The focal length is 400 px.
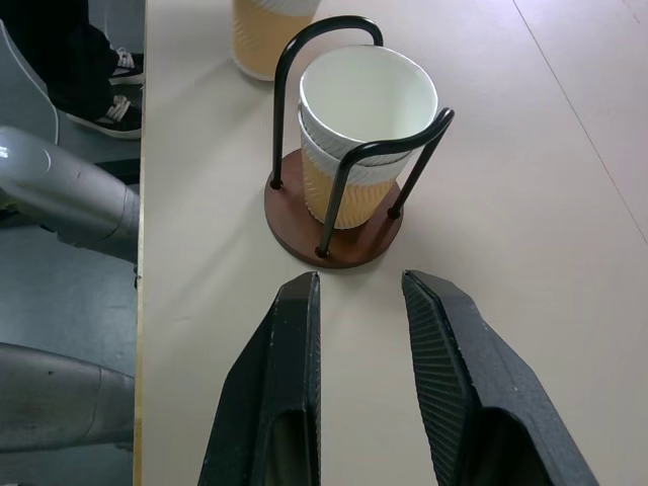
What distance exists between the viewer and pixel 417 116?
0.224m

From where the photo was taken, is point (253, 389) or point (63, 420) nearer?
point (253, 389)

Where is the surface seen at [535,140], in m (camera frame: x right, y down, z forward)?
(0.197, -0.092, 0.364)

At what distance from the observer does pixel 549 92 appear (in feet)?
1.288

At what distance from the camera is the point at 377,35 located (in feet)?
0.768

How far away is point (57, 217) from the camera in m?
0.429

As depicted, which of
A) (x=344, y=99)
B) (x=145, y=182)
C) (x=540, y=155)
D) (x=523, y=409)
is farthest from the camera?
(x=540, y=155)

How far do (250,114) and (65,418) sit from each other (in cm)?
36.0

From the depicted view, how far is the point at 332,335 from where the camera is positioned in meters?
0.269

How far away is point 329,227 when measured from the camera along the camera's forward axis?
0.245 meters

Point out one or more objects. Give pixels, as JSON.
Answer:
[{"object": "holder", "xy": [334, 237]}]

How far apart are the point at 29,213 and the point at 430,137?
1.370 feet

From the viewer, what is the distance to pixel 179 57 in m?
0.355

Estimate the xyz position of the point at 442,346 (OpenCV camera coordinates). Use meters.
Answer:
(0.022, 0.019, 0.071)

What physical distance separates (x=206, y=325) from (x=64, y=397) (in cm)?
26.1

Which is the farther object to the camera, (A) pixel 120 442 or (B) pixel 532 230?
(A) pixel 120 442

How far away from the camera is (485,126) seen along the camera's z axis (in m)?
0.364

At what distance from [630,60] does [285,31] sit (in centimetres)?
38.0
